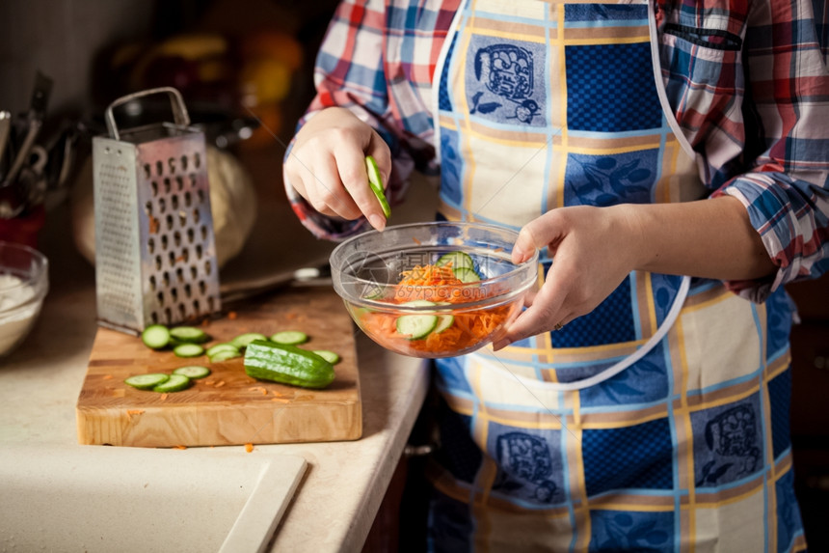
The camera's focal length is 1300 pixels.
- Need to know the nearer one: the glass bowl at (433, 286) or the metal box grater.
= glass bowl
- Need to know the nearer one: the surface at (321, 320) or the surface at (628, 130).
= surface at (628, 130)
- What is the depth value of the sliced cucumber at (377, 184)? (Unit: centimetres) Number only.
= 109.4
